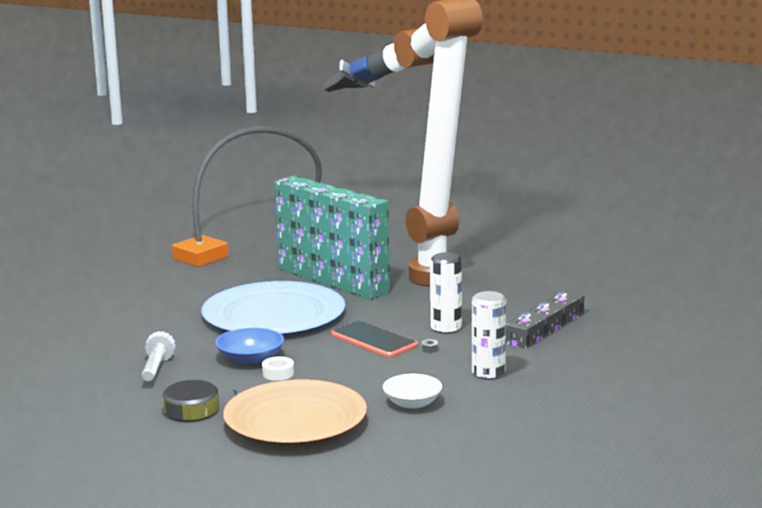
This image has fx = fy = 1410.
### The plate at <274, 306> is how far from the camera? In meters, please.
2.57

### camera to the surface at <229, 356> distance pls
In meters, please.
2.31

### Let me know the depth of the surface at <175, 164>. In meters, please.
3.50

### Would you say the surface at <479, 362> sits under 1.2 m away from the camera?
No

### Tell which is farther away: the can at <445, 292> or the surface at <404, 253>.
surface at <404, 253>

